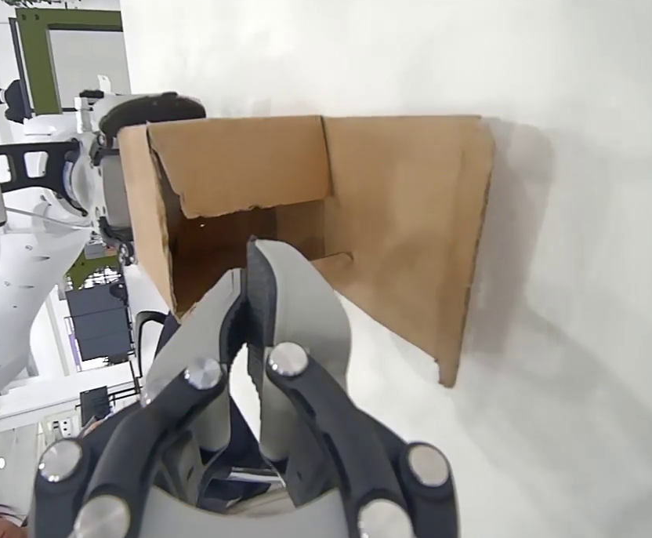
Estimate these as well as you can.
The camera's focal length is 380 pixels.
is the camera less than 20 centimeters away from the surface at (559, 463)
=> Yes
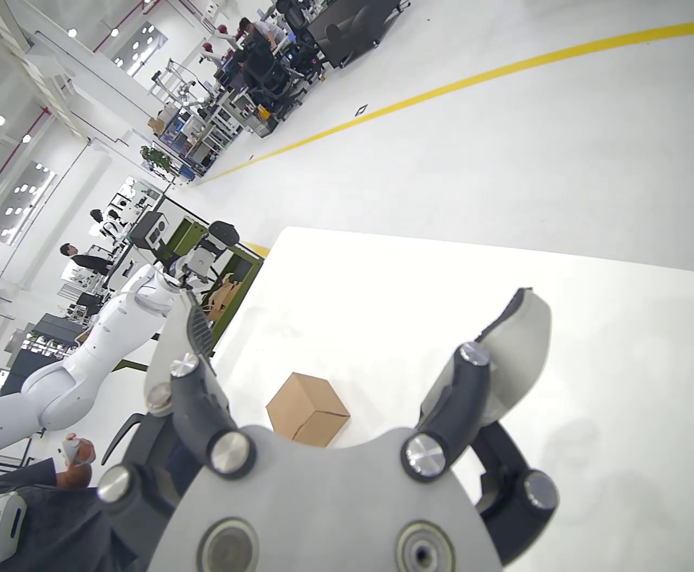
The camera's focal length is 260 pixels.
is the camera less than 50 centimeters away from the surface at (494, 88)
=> No
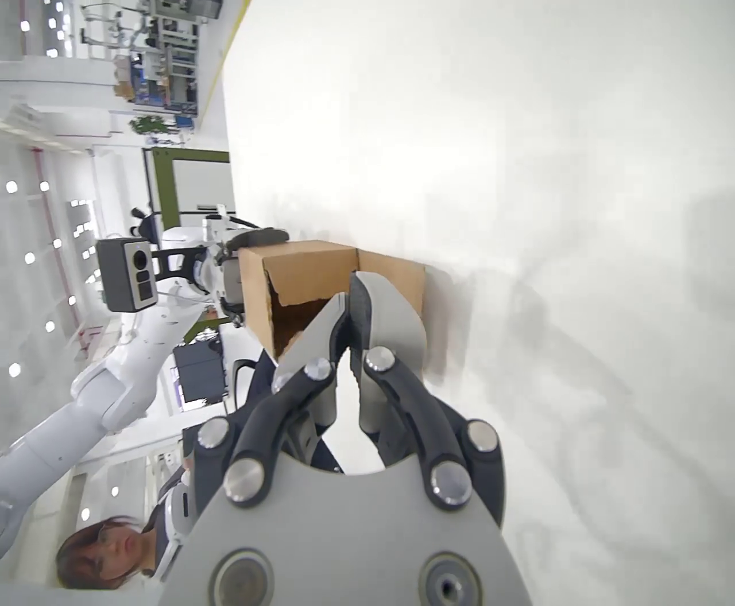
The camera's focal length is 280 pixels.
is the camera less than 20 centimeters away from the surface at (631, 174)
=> Yes
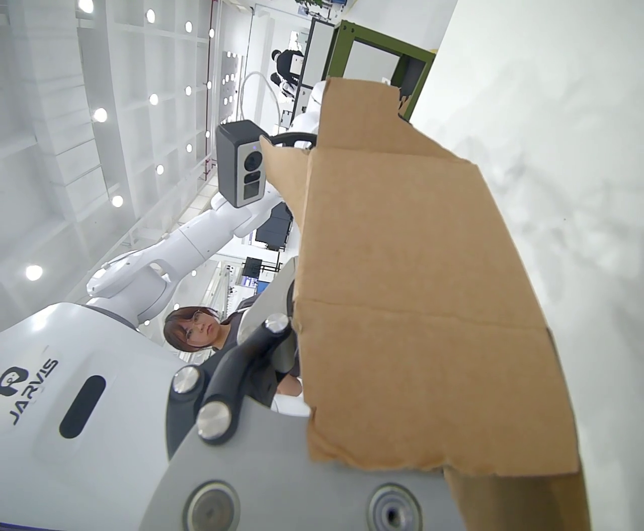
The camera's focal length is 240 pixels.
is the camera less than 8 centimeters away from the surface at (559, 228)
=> No
